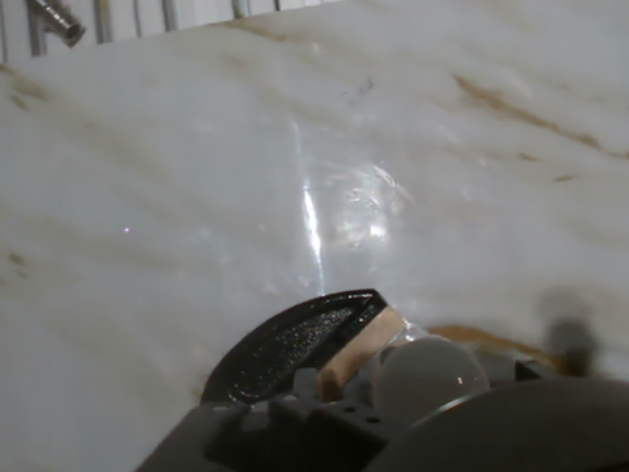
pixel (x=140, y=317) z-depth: 0.361 m
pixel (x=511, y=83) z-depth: 0.361 m
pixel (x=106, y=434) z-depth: 0.356 m
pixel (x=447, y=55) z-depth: 0.365 m
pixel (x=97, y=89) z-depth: 0.377 m
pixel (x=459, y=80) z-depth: 0.363 m
